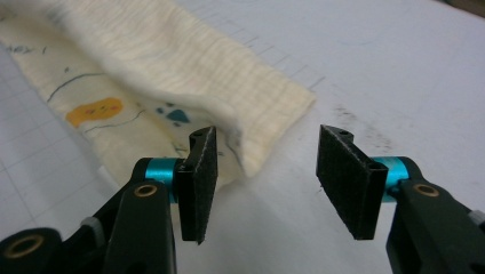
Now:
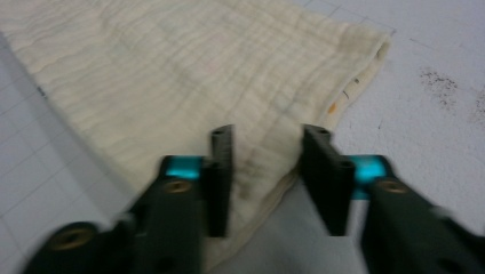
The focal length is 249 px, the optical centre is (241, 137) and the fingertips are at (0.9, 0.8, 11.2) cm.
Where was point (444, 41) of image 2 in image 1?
[354, 89]
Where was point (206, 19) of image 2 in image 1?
[183, 64]
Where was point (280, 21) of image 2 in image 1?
[239, 66]
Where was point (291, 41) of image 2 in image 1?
[246, 84]
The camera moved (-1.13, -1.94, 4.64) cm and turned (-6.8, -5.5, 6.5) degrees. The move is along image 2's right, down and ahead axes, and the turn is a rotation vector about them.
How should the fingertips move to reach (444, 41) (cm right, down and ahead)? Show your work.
Match in image 1: (354, 89)
Lens distortion: small
With the camera's turn undone = (354, 89) rotated by (6.8, 5.5, -6.5) degrees = (380, 39)
Disparity in x = 380 - 444 = -64 px
Pixels from centre = 380 - 241 = 139 px
Depth = (focal length · move right - pixels from centre · move ahead) / disparity = (249 · (-1.13) - 139 · 4.64) / (-64) = (-281.37 - 644.96) / (-64) = -926.33 / (-64) = 14.5 cm
Right of the camera = (x - centre x) · depth / focal length = (444 - 241) · 14.5 / 249 = 11.8 cm
Down from the camera = (y - centre y) · depth / focal length = (41 - 137) · 14.5 / 249 = -5.6 cm
From the fingertips = (right, down, depth) - fingertips = (11.8, -5.6, 14.5) - (0.9, 0.8, 11.2) = (10.9, -6.4, 3.3) cm
Is that point where the fingertips would close? no
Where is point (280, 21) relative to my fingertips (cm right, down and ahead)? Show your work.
Match in image 1: (239, 66)
Lens distortion: small, but the parallax is too slight for a reliable depth
Estimated depth ≈ 15.9 cm
Right of the camera = (x - centre x) · depth / focal length = (280 - 241) · 15.9 / 249 = 2.5 cm
Down from the camera = (y - centre y) · depth / focal length = (21 - 137) · 15.9 / 249 = -7.4 cm
From the fingertips = (right, down, depth) - fingertips = (2.5, -7.4, 15.9) - (0.9, 0.8, 11.2) = (1.6, -8.2, 4.7) cm
Is that point where the fingertips would close? no
